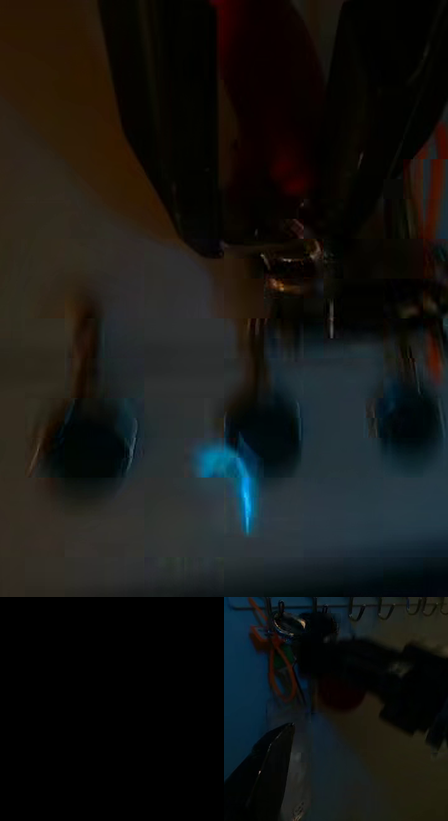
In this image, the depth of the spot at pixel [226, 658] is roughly 15 cm.
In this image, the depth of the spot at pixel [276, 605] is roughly 16 cm.
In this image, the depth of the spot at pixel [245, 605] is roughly 15 cm.
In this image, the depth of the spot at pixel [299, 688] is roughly 18 cm.
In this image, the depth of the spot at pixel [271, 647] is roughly 17 cm.
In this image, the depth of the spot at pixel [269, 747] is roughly 8 cm.
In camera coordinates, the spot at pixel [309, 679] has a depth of 19 cm.
